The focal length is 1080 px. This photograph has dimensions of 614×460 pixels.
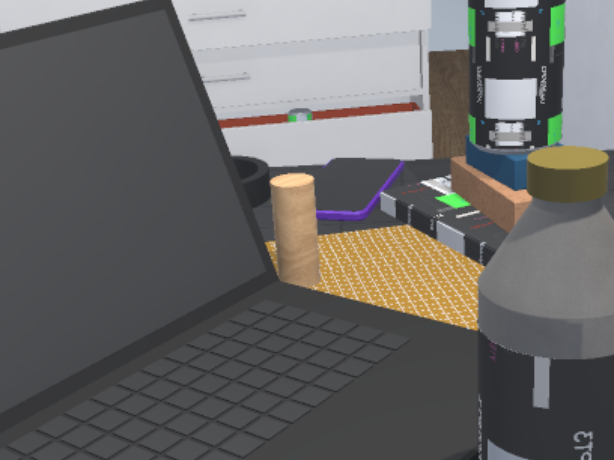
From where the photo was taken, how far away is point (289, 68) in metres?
2.367

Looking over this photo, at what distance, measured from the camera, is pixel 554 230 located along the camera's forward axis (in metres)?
0.407

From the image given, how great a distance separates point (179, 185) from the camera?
2.217 ft

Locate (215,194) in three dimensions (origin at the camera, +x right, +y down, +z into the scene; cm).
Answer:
(-5.9, -2.3, 69.6)

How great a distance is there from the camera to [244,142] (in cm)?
228.7

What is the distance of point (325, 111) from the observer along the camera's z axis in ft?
8.089

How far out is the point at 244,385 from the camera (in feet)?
1.924

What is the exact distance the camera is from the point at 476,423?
53.4cm

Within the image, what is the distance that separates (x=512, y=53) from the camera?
73.6 centimetres

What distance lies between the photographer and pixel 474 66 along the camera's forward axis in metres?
0.760
